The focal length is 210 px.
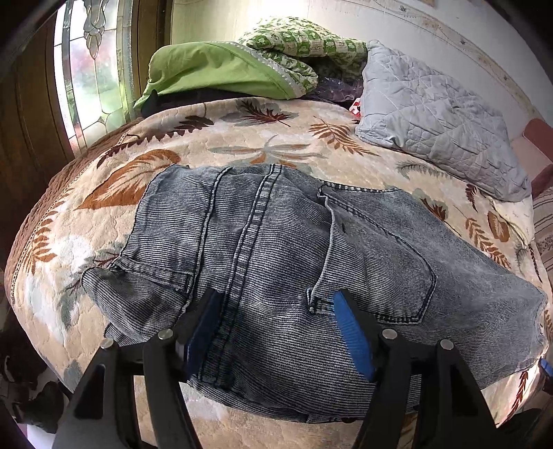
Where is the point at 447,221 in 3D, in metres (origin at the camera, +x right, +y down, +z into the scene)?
(0.285, -0.027, 0.266)

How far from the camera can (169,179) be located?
16.0cm

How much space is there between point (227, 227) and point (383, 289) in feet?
0.39

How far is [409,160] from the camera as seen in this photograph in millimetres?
400

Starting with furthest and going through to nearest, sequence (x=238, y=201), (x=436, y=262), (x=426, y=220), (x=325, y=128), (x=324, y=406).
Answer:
(x=325, y=128) → (x=426, y=220) → (x=436, y=262) → (x=238, y=201) → (x=324, y=406)

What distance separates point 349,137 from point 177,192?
392 mm

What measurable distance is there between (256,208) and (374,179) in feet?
0.78

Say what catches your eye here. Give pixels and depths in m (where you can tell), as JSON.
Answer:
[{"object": "stained-glass window", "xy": [93, 69]}, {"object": "green pillow", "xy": [214, 72], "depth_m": 0.350}, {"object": "bed", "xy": [166, 137], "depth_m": 0.299}]

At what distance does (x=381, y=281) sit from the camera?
139 millimetres

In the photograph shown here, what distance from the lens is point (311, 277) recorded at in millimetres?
125

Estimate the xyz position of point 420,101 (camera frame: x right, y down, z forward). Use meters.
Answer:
(0.357, -0.336, 0.349)

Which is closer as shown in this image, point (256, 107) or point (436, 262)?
point (436, 262)

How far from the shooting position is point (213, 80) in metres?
0.35

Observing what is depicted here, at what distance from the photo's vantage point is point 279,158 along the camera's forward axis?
0.963ft

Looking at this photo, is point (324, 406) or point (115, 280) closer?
point (324, 406)

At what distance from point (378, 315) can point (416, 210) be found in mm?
161

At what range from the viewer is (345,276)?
0.13 metres

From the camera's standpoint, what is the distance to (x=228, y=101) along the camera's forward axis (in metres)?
0.36
